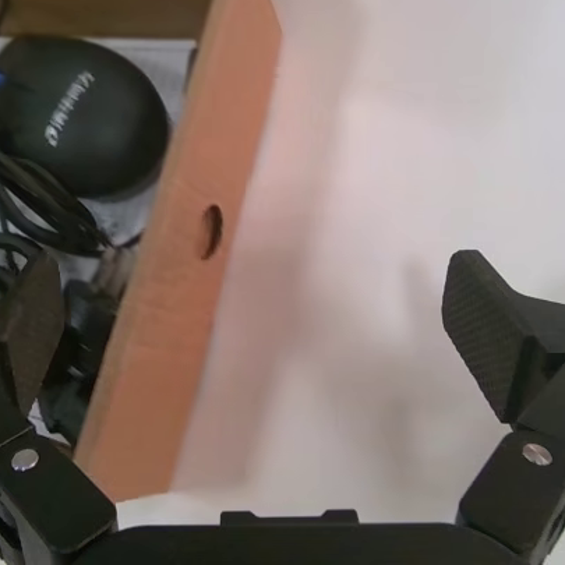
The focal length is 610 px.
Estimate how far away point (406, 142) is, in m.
0.21
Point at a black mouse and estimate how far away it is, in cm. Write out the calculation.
Position in the image: (74, 112)
Edges: (43, 167), (114, 52)
Apparent span = √((114 − 43)² + (167 − 52)²) = 135 px
Actual span ≈ 5.2 cm
Depth = focal length × actual span ÷ apparent span = 610 × 5.2 ÷ 135 = 23.5 cm
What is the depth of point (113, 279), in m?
0.22
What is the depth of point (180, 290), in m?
0.20
